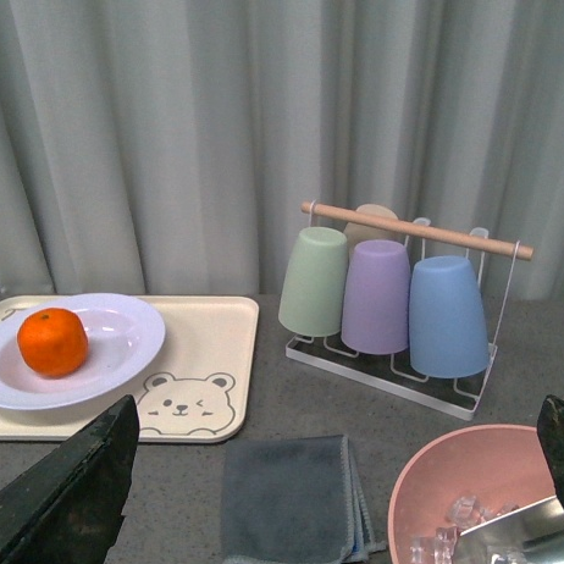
**Question:** Does the pink bowl near (492, 463) lie left or right of the jaws? Tell me briefly.
**Answer:** Confirmed: right.

**Question:** In the direction the fingers point, how far is the pink bowl near (492, 463) ahead of the jaws? Tell me briefly.
**Answer:** The pink bowl near (492, 463): 18.7cm.

**Question:** In the robot's wrist image, does the tool tip move up or down to aim at the pink bowl near (492, 463)? Answer in a sentence.
**Answer:** It's down.

